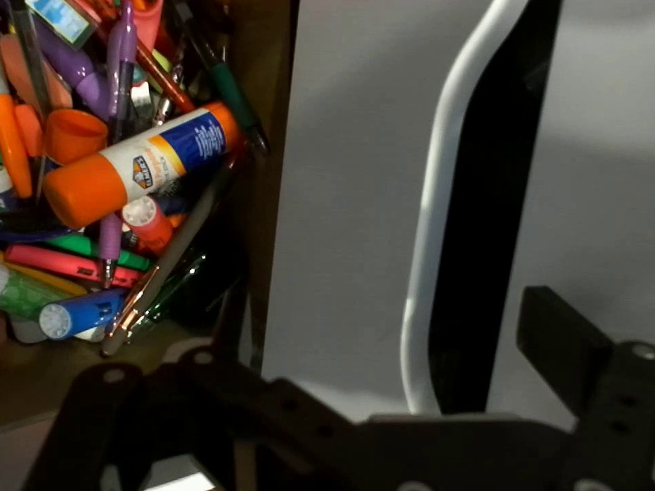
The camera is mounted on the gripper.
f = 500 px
Pick the farther one: the point at (547, 471) or the glue stick at (144, 164).
=> It would be the glue stick at (144, 164).
Could you estimate how far the point at (338, 190) is from the camera? Answer in inches.
=> 8.1 inches.
Quick one: depth of the point at (288, 213)? Answer in inches.
=> 9.0 inches or so.
Estimate the distance from the camera to the point at (273, 343). Answer in inches.
=> That's 9.3 inches.
I want to know how far the point at (183, 260) is from the camera. Answer in inches.
=> Close to 10.9 inches.
Estimate, in the real 3D scene, the distance from the glue stick at (144, 164) to the point at (83, 166). Answer in inches.
=> Approximately 1.0 inches.
How far is the point at (83, 166) from me, looking through this camera? Answer in inches.
=> That's 8.4 inches.
What distance separates the point at (59, 75) from the camera? Answer in inches.
=> I'd estimate 9.5 inches.
